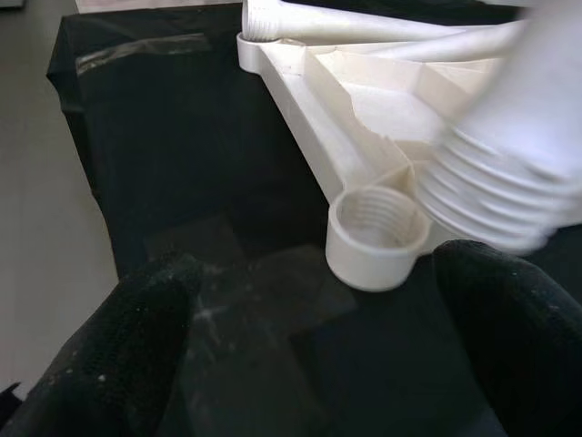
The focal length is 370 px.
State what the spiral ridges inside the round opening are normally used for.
They are screw threads, normally used to hold a matching threaded part in place.
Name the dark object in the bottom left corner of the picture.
A black gripper finger
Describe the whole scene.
A white plastic piece with raised ribs and a round threaded socket at its corner lies on a black-covered surface. A blurry white ridged part is close to the camera at the right, and another white cylindrical part lies at the back. Dark gripper fingers reach in from the lower left and right, and a pale grey floor shows at the left.
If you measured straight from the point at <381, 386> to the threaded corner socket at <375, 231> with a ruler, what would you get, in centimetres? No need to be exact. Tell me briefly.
About 9 cm apart.
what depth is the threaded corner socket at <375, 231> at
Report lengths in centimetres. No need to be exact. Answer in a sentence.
The depth is 23 cm.
